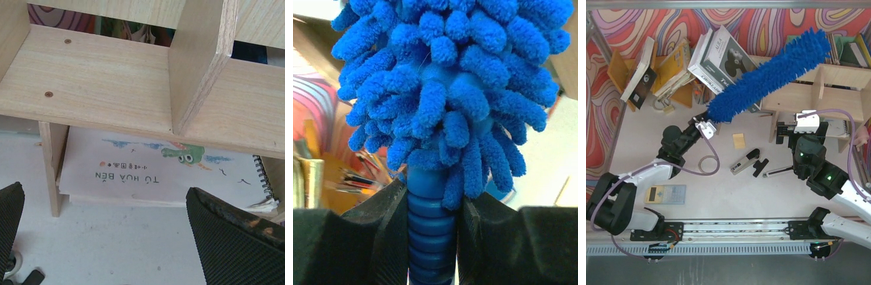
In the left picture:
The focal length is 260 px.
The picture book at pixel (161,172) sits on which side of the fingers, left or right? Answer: right
